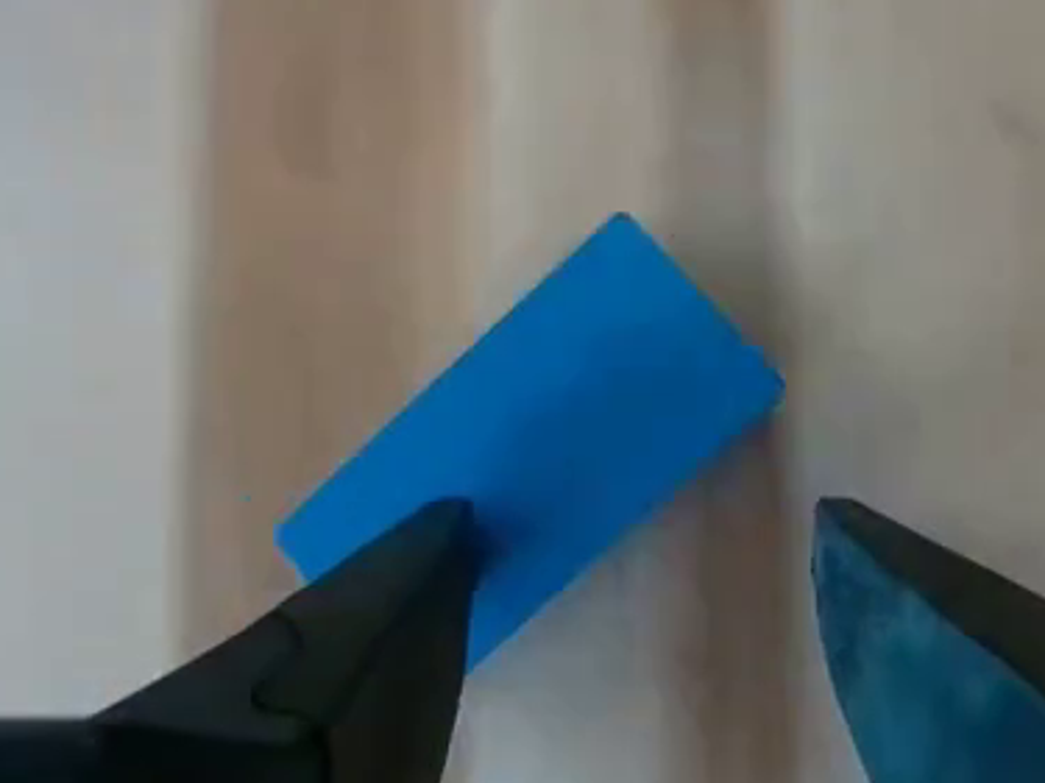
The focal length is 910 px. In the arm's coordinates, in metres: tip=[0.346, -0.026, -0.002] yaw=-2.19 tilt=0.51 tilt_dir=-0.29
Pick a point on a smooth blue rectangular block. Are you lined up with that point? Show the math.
Smooth blue rectangular block: at (597, 397)
Spot straight below the gripper: (659, 541)
Offset right in the image ≈ -0.005 m
Offset up in the image ≈ 0.017 m
Image right, in the arm's axes = (cos(yaw), sin(yaw)) = (cos(-2.19), sin(-2.19)) = (-0.580, -0.814)
Image up, in the arm's axes = (-sin(yaw), cos(yaw)) = (0.814, -0.580)
Move = offset right · image right + offset up · image up = -0.005 · (-0.580, -0.814) + 0.017 · (0.814, -0.580) = (0.017, -0.006) m
New position = tip + move = (0.346, -0.026) + (0.017, -0.006) = (0.363, -0.032) m
Distance to move = √(0.017² + (-0.006)²) = 0.018 m
Lined up (within 0.02 m)? 0.018 < 0.02, so yes
